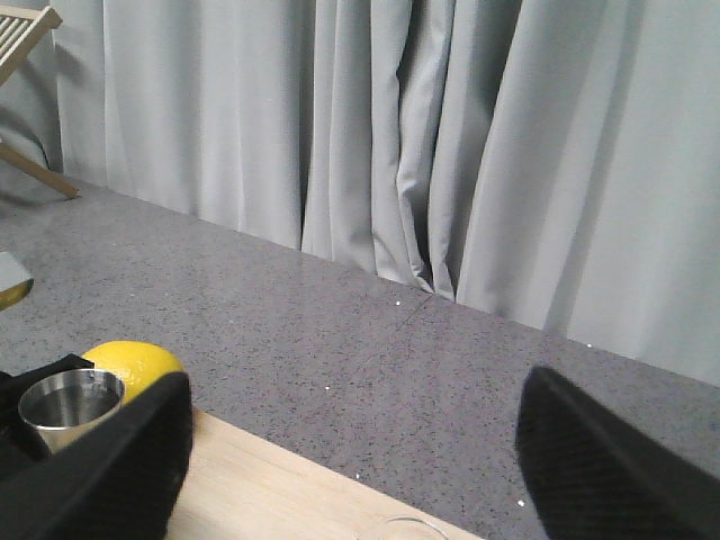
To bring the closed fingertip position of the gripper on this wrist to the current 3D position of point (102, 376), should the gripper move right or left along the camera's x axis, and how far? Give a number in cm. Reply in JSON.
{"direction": "left", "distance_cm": 13.6}

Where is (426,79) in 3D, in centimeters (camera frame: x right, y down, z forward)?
(6.6, -18.8, 57.9)

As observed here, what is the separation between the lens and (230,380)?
1.644ft

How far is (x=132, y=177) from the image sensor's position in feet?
2.89

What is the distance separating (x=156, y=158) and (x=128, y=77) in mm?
118

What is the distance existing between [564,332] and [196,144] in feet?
1.89

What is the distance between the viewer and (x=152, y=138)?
0.83m

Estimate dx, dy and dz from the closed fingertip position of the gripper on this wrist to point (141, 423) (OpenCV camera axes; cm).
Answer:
(-3.6, -0.5, -2.8)

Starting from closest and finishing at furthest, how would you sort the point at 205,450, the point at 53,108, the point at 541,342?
the point at 205,450
the point at 541,342
the point at 53,108

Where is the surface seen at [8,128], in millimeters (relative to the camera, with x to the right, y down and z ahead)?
(-576, -210, 900)

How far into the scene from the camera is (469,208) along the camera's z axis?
630mm

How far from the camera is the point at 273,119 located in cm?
71.0

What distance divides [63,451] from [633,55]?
23.40 inches

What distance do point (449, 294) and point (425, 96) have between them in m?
0.24

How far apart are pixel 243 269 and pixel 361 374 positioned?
251 millimetres

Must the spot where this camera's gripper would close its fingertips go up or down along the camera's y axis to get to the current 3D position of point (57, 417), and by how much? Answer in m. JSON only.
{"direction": "down", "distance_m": 0.048}

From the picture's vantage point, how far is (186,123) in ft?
2.65

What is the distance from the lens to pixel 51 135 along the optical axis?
92.8 centimetres

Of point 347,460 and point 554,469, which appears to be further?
point 347,460

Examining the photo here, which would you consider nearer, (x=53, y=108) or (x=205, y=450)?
(x=205, y=450)

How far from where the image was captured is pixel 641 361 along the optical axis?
1.935ft

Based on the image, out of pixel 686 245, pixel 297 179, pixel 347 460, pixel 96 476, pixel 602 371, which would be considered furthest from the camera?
pixel 297 179

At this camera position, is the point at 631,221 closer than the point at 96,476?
No

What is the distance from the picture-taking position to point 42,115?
0.91m

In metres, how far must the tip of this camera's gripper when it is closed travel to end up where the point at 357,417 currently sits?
0.37

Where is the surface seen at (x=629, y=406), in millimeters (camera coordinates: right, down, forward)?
(247, 138, 517)

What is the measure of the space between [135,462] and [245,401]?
1.340 ft
